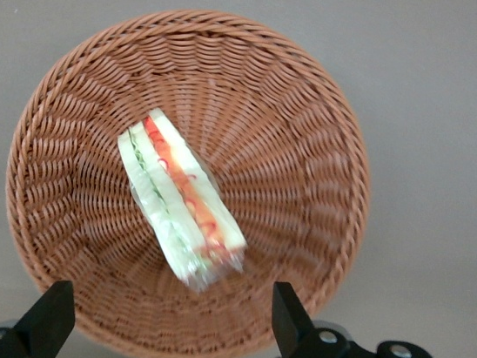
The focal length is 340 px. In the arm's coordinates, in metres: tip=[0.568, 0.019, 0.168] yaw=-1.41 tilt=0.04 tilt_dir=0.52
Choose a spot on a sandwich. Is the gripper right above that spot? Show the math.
Sandwich: pixel (182, 201)
Where the gripper would land: (181, 257)
Gap right in the image: about 0.000 m
Gap up in the image: about 0.029 m
Image right, in the arm's axes = (cos(yaw), sin(yaw)) = (cos(-1.41), sin(-1.41)) = (0.160, -0.987)
Image up, in the arm's axes = (-sin(yaw), cos(yaw)) = (0.987, 0.160)
Move = gap right * image right + gap up * image up = 0.000 * (0.160, -0.987) + 0.029 * (0.987, 0.160) = (0.029, 0.005) m
Target = tip + move = (0.568, 0.019) + (0.029, 0.005) = (0.597, 0.024) m
Distance to move = sqrt(0.029^2 + 0.005^2) = 0.029 m
Lined up (within 0.02 m)? 0.029 >= 0.02, so no
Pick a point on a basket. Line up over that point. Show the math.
Basket: pixel (312, 139)
Where the gripper would land: (181, 257)
Gap right in the image: about 0.108 m
Gap up in the image: about 0.068 m
Image right, in the arm's axes = (cos(yaw), sin(yaw)) = (cos(-1.41), sin(-1.41)) = (0.160, -0.987)
Image up, in the arm's axes = (-sin(yaw), cos(yaw)) = (0.987, 0.160)
Move = gap right * image right + gap up * image up = 0.108 * (0.160, -0.987) + 0.068 * (0.987, 0.160) = (0.084, -0.096) m
Target = tip + move = (0.568, 0.019) + (0.084, -0.096) = (0.652, -0.077) m
Distance to move = sqrt(0.084^2 + (-0.096)^2) = 0.128 m
Lined up before moving (within 0.02 m)? 0.128 >= 0.02, so no
